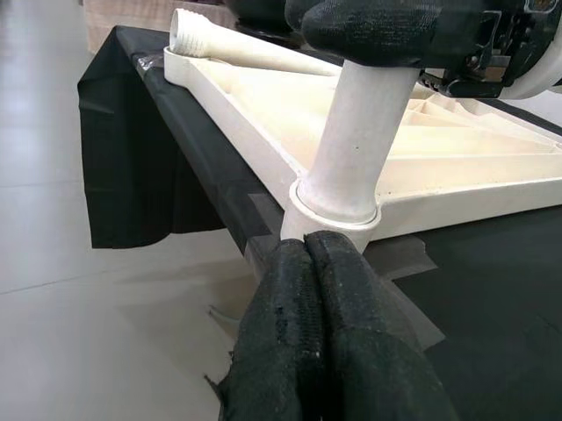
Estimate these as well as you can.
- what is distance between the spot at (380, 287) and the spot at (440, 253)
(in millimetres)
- 211 millimetres.
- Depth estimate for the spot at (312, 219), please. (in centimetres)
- 18.1 centimetres.
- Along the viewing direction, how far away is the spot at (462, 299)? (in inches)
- 9.0 inches.
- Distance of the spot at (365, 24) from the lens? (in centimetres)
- 13.3 centimetres.
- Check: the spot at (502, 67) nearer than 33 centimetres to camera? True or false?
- True.
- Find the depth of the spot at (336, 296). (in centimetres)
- 6.6 centimetres.
